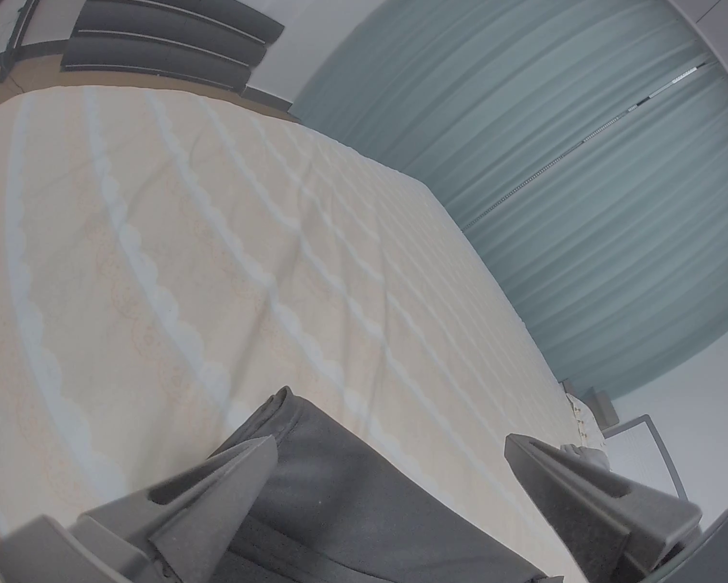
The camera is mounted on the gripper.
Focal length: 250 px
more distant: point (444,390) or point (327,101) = Point (327,101).
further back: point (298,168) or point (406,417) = Point (298,168).
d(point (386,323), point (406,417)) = 10.7 cm.
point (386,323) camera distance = 28.2 cm.
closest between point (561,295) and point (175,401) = Point (175,401).
